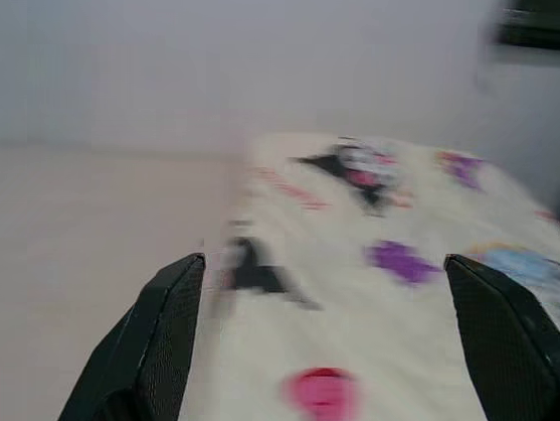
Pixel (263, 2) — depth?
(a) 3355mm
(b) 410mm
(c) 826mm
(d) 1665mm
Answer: (c)
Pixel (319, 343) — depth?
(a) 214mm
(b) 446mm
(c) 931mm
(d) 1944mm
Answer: (b)
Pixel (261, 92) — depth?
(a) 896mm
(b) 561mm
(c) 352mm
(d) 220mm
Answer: (a)
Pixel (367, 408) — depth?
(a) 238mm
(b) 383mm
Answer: (b)
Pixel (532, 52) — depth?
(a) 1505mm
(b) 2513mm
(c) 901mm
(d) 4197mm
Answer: (c)
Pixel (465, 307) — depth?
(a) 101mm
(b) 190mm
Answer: (a)
